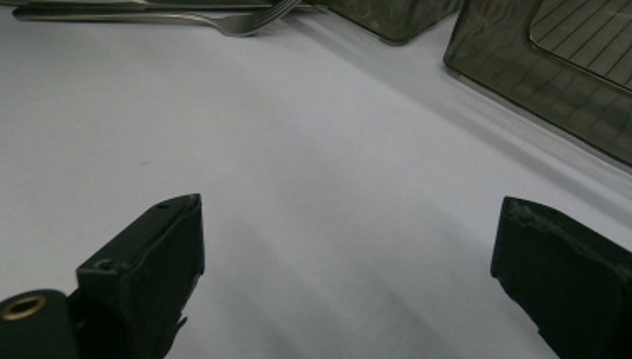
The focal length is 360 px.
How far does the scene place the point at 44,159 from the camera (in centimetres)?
16.0

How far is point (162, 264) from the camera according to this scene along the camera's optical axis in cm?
6.9

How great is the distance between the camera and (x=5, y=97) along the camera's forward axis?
0.606ft

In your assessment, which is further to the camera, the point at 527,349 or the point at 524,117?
the point at 524,117

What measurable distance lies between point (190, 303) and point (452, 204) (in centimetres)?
10.7

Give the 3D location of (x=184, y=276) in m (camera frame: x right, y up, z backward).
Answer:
(-0.029, -0.021, -0.078)

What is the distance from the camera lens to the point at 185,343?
11.4cm

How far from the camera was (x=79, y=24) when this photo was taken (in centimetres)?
22.9

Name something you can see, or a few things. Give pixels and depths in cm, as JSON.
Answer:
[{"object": "metal fork", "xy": [207, 19], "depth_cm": 22.9}]

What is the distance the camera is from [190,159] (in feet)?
0.529

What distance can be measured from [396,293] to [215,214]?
75 mm

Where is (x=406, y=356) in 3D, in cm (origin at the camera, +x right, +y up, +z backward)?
(2.8, -5.5, -11.3)

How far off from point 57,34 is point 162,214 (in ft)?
0.705

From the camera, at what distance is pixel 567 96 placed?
0.532 ft

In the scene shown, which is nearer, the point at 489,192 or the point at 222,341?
the point at 222,341

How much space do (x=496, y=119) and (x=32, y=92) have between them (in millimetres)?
238

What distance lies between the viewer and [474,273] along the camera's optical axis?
13.0cm
